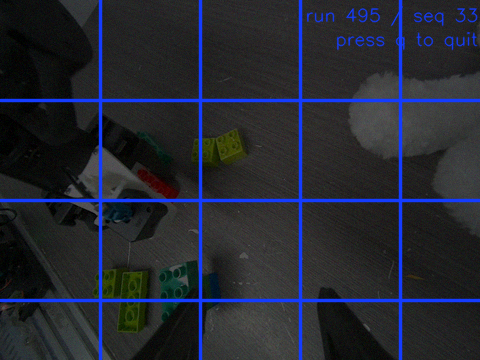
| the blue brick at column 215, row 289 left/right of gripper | Left |
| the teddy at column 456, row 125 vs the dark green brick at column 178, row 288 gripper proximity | The dark green brick |
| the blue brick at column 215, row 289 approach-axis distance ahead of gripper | 9 centimetres |
